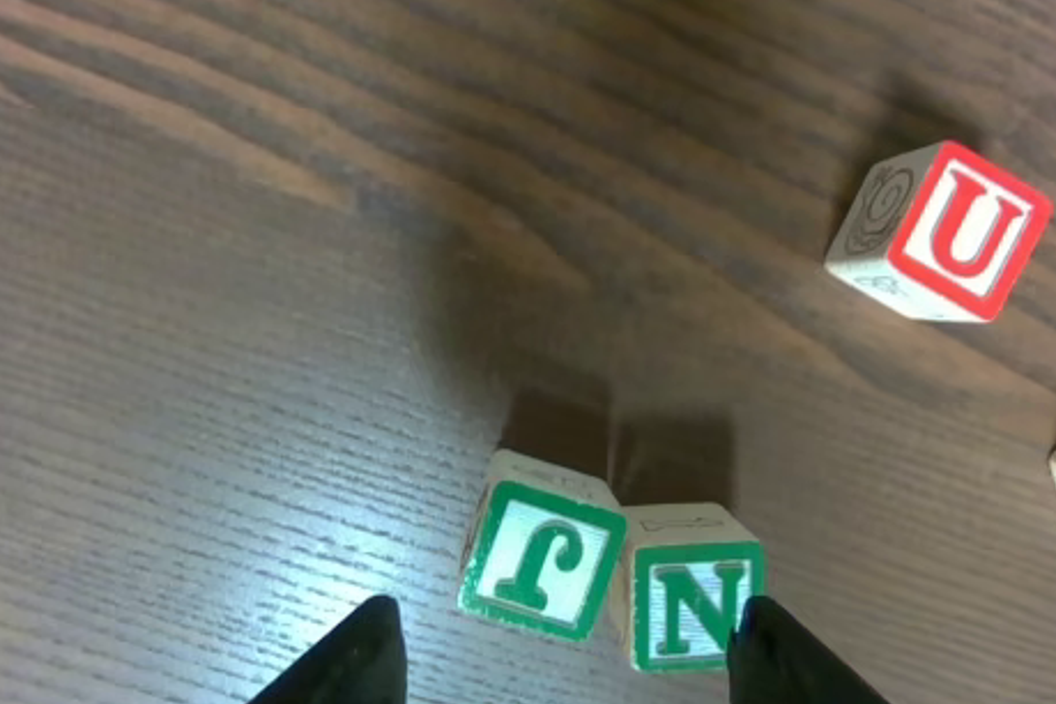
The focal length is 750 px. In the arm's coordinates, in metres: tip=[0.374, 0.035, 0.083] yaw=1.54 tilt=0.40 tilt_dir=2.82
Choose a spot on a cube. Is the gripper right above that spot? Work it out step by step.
Cube: pixel (544, 544)
Going straight down, the gripper lands at: (520, 515)
Error right in the image ≈ 0.005 m
Error up in the image ≈ -0.006 m
Image right, in the arm's axes = (cos(yaw), sin(yaw)) = (cos(1.54), sin(1.54)) = (0.031, 1.000)
Image up, in the arm's axes = (-sin(yaw), cos(yaw)) = (-1.000, 0.031)
Move = error right · image right + error up · image up = 0.005 · (0.031, 1.000) + (-0.006) · (-1.000, 0.031) = (0.006, 0.005) m
Goal = tip + move = (0.374, 0.035) + (0.006, 0.005) = (0.380, 0.040) m
Distance to move = √(0.006² + 0.005²) = 0.008 m
Lined up (within 0.02 m)? 0.008 < 0.02, so yes
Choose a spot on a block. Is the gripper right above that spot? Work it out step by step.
Block: pixel (937, 238)
Going straight down, the gripper lands at: (520, 515)
Error right in the image ≈ 0.090 m
Error up in the image ≈ 0.060 m
Image right, in the arm's axes = (cos(yaw), sin(yaw)) = (cos(1.54), sin(1.54)) = (0.031, 1.000)
Image up, in the arm's axes = (-sin(yaw), cos(yaw)) = (-1.000, 0.031)
Move = error right · image right + error up · image up = 0.090 · (0.031, 1.000) + 0.060 · (-1.000, 0.031) = (-0.057, 0.092) m
Goal = tip + move = (0.374, 0.035) + (-0.057, 0.092) = (0.317, 0.127) m
Distance to move = √((-0.057)² + 0.092²) = 0.108 m
Lined up (within 0.02 m)? 0.108 ≥ 0.02, so no
